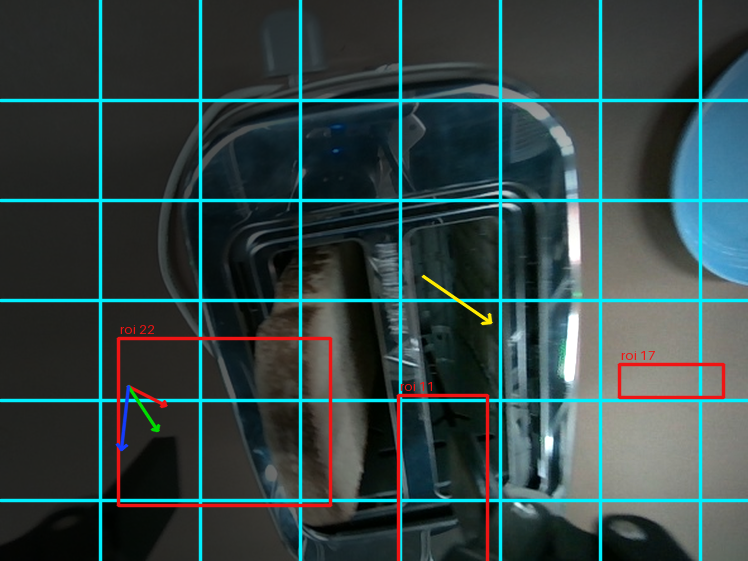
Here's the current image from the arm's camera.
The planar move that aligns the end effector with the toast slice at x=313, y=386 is 0.1 centimetres to the left and 2.1 centimetres up.
